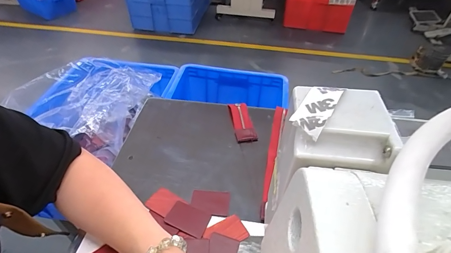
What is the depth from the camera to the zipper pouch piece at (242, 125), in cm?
47.6
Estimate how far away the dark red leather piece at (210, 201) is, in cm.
37.1
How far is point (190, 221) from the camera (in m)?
0.349
